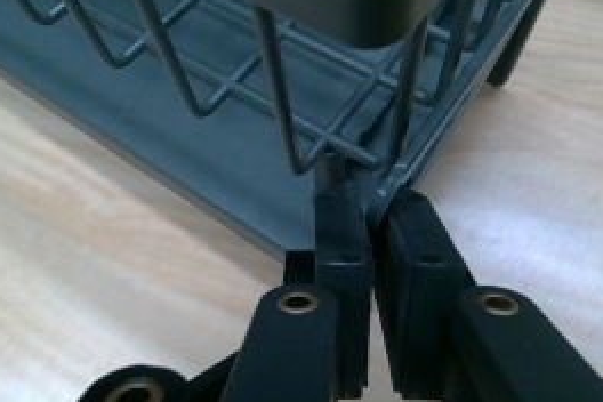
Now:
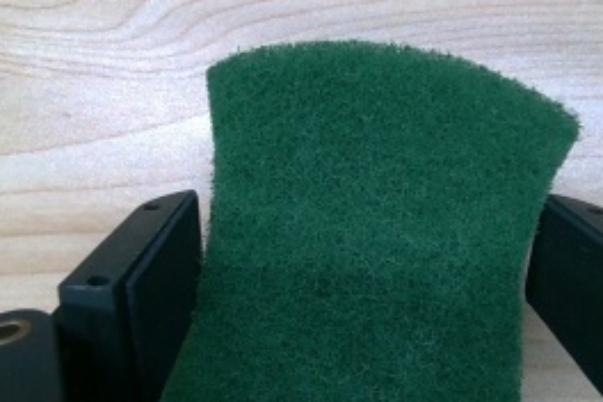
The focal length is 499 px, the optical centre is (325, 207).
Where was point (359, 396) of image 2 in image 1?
out of view
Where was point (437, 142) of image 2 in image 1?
out of view
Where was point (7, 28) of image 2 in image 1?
[542, 111]
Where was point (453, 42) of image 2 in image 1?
out of view
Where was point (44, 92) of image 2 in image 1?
[571, 174]
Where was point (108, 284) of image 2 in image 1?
on the gripper
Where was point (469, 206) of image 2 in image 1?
out of view
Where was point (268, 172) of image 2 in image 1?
out of view
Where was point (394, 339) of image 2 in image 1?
out of view
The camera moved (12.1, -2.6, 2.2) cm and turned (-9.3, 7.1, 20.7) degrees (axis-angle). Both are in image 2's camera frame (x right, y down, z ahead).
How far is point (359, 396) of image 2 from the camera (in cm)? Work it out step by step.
Same point in image 1: out of view, so can't triangulate
Estimated depth ~ 8.1 cm
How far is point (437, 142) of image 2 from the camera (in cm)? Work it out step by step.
Same point in image 1: out of view, so can't triangulate
Estimated depth ~ 8.4 cm
